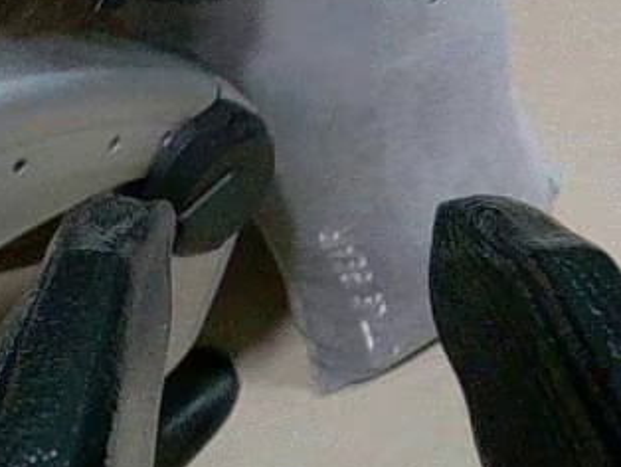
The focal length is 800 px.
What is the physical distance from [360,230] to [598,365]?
0.457m

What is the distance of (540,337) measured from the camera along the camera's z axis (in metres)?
0.072

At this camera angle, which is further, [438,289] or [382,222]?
[382,222]

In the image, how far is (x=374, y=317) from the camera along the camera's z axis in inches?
23.19

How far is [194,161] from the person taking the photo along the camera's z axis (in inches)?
14.61

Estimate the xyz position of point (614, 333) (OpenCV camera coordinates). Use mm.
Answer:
(24, 8, 68)

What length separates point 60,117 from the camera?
0.302 metres

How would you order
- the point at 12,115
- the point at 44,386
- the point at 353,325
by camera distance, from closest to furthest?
1. the point at 44,386
2. the point at 12,115
3. the point at 353,325

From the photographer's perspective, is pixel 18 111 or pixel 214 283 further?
pixel 214 283

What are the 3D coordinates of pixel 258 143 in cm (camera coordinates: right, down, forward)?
(-2.7, -4.6, 40.5)

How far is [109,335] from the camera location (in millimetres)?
67

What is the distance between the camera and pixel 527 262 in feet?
0.253

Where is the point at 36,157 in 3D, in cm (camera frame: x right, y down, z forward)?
(-10.6, -2.9, 30.1)

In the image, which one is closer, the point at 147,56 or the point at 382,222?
the point at 147,56

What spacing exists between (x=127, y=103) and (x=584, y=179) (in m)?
0.471

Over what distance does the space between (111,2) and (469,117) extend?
26.1cm

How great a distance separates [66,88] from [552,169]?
0.481m

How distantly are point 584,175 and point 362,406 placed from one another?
0.887 feet

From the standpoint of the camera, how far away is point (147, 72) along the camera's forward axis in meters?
0.347

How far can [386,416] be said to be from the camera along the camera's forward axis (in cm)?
62.1

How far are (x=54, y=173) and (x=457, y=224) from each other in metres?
0.252

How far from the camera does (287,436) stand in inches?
24.50

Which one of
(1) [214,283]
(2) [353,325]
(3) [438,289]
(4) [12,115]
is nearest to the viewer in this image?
(3) [438,289]
